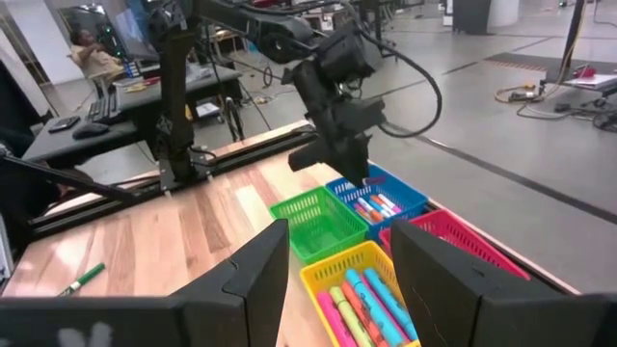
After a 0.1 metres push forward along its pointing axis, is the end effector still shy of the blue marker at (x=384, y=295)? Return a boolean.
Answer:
True
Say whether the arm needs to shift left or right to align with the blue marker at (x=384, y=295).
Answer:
That's right.
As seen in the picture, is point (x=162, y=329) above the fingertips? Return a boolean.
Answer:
False.
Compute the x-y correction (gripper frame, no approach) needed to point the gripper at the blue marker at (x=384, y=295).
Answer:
Go 0.082 metres right and 0.222 metres down.
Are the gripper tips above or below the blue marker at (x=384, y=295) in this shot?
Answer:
In the shot, the gripper tips are above the blue marker at (x=384, y=295).
